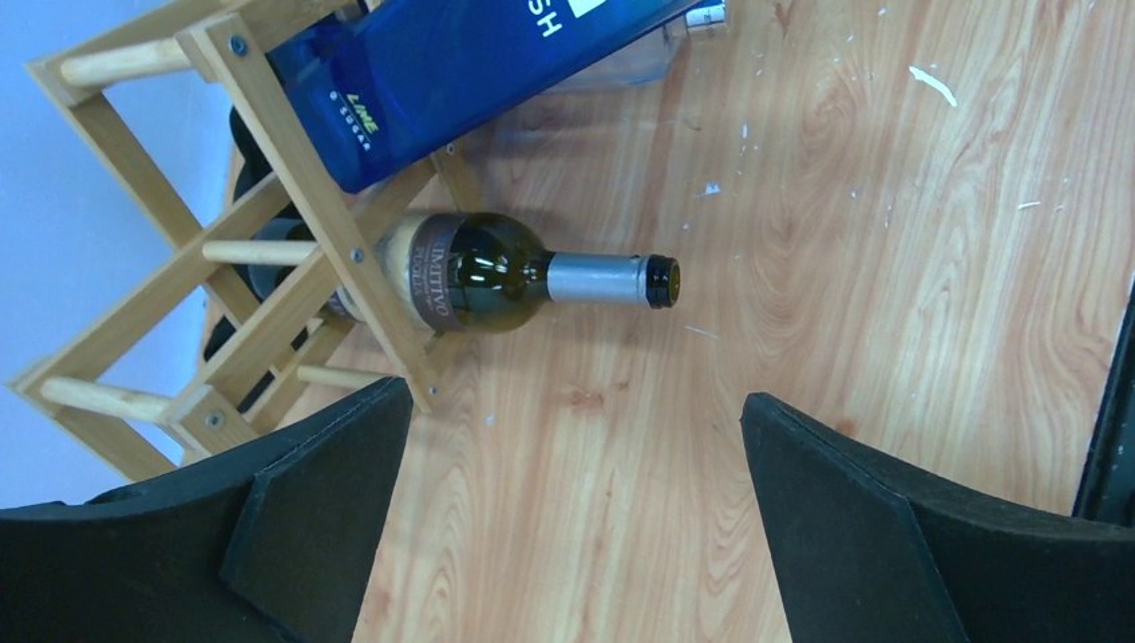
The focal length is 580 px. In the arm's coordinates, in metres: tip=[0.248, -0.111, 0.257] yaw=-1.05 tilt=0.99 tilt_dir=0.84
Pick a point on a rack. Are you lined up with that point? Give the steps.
Rack: at (288, 174)
Where the gripper would land if lowered straight down: (743, 374)
Gap right in the image ≈ -0.161 m
Gap up in the image ≈ 0.089 m
Image right, in the arm's axes = (cos(yaw), sin(yaw)) = (cos(-1.05), sin(-1.05)) = (0.498, -0.867)
Image up, in the arm's axes = (-sin(yaw), cos(yaw)) = (0.867, 0.498)
Move = gap right × image right + gap up × image up = -0.161 × (0.498, -0.867) + 0.089 × (0.867, 0.498) = (-0.003, 0.184) m
Target = tip + move = (0.248, -0.111) + (-0.003, 0.184) = (0.245, 0.073) m
Length of the move = √((-0.003)² + 0.184²) = 0.184 m
Lined up (within 0.02 m)? 0.184 ≥ 0.02, so no
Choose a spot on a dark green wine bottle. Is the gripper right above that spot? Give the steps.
Dark green wine bottle: at (502, 272)
Where the gripper would land if lowered straight down: (743, 374)
Gap right in the image ≈ -0.113 m
Gap up in the image ≈ 0.057 m
Image right, in the arm's axes = (cos(yaw), sin(yaw)) = (cos(-1.05), sin(-1.05)) = (0.498, -0.867)
Image up, in the arm's axes = (-sin(yaw), cos(yaw)) = (0.867, 0.498)
Move = gap right × image right + gap up × image up = -0.113 × (0.498, -0.867) + 0.057 × (0.867, 0.498) = (-0.007, 0.126) m
Target = tip + move = (0.248, -0.111) + (-0.007, 0.126) = (0.241, 0.015) m
Length of the move = √((-0.007)² + 0.126²) = 0.126 m
Lined up (within 0.02 m)? 0.126 ≥ 0.02, so no
